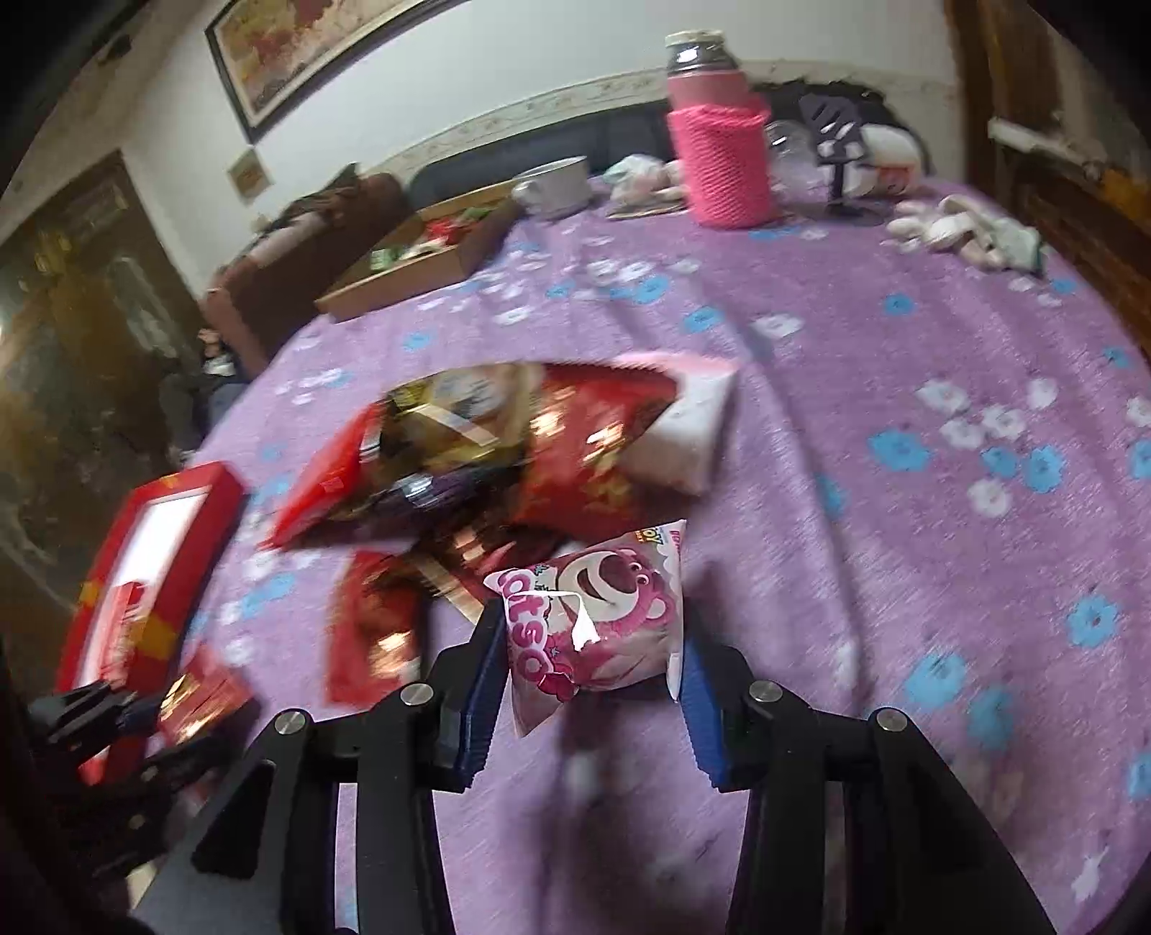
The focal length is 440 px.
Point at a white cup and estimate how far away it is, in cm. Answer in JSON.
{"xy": [553, 190], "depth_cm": 41.3}
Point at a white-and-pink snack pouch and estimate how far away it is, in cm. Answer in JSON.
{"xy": [593, 618], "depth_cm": 10.4}
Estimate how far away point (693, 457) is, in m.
0.159
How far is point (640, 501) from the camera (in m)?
0.162
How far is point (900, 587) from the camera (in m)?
0.113
